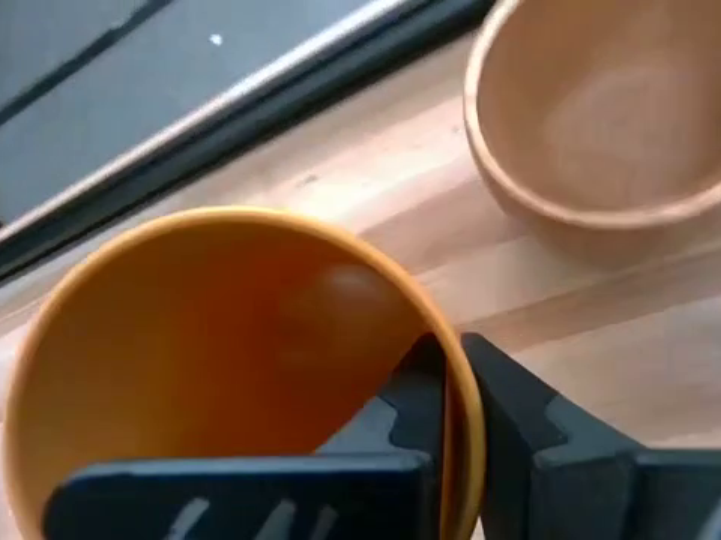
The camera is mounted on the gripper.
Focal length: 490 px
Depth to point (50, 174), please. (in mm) approximately 2004 mm
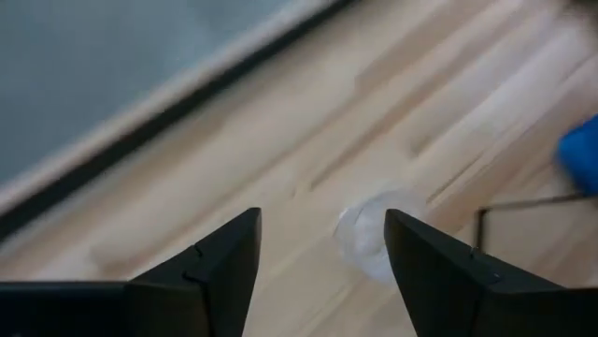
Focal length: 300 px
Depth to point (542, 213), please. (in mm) approximately 330 mm
